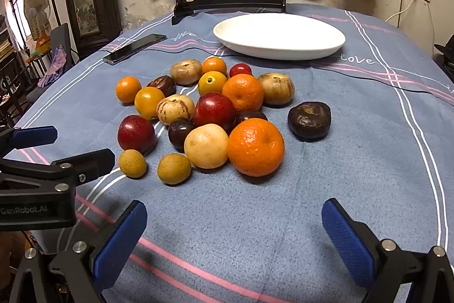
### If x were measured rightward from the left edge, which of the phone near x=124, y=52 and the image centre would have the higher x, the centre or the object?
the centre

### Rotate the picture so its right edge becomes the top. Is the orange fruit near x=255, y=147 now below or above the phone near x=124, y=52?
above

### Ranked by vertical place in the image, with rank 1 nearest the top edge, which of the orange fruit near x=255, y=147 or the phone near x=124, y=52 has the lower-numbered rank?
the phone

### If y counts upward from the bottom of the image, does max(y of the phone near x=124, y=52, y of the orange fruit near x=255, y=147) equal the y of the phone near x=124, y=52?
yes

